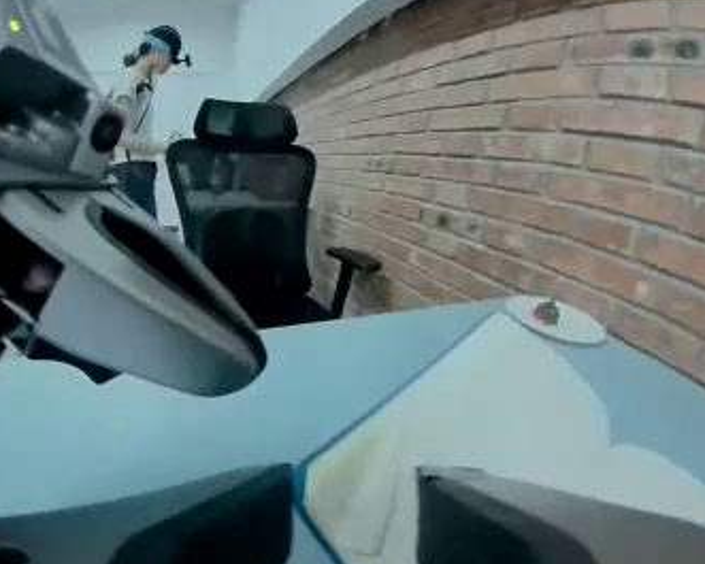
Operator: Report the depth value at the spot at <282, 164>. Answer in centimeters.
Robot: About 108.5 centimeters from the camera.
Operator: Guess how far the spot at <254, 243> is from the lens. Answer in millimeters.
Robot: The depth is 1084 millimeters.
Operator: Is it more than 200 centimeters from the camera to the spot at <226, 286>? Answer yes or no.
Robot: no
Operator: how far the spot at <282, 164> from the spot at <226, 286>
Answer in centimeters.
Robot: 46.0 centimeters
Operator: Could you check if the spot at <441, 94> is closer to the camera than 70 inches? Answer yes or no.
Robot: yes
